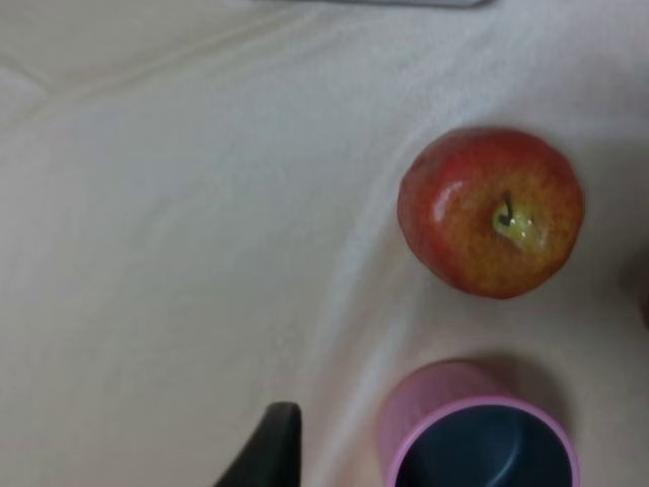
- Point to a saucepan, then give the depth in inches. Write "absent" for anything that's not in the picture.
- absent
